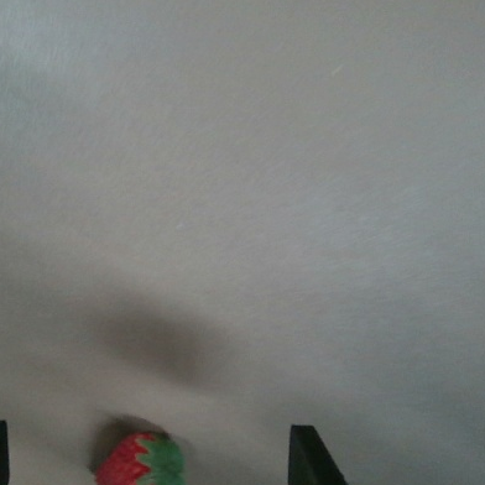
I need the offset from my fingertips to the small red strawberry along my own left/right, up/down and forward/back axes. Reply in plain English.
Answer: Estimate: 0.5cm to the left, 2.2cm down and 2.2cm forward.
